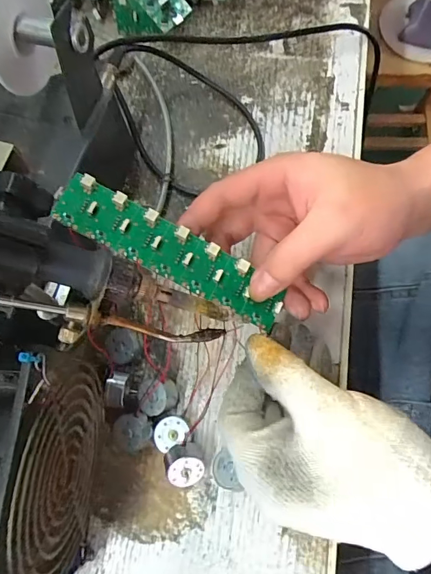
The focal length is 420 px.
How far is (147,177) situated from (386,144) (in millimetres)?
882

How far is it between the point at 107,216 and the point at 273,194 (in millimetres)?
97

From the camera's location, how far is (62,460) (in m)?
0.213

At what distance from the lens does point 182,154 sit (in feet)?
1.120

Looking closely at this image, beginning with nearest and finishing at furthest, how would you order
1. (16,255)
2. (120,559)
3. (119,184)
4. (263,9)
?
(16,255) < (120,559) < (119,184) < (263,9)

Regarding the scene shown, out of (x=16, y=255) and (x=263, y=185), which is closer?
(x=16, y=255)

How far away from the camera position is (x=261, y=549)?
0.262 meters

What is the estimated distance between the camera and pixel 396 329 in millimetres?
413

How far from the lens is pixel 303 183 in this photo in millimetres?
238

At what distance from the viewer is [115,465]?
0.278 m

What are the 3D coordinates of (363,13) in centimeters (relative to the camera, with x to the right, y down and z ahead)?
(13.0, -24.0, 36.4)

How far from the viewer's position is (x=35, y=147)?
0.268 m

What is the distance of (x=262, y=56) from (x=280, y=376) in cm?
28.8

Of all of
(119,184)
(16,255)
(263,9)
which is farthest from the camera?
(263,9)

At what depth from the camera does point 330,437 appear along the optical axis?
19.3cm

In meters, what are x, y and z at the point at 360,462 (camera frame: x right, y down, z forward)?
(0.064, 0.077, 0.187)

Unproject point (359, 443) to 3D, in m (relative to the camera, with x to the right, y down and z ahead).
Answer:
(0.064, 0.070, 0.189)

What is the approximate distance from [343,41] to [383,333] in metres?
0.272

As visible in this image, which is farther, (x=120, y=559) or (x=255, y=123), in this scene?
(x=255, y=123)

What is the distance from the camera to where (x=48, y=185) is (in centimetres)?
26.3

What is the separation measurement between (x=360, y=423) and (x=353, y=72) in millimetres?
293

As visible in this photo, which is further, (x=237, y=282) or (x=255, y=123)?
(x=255, y=123)

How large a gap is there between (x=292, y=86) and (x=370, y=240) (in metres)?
0.190
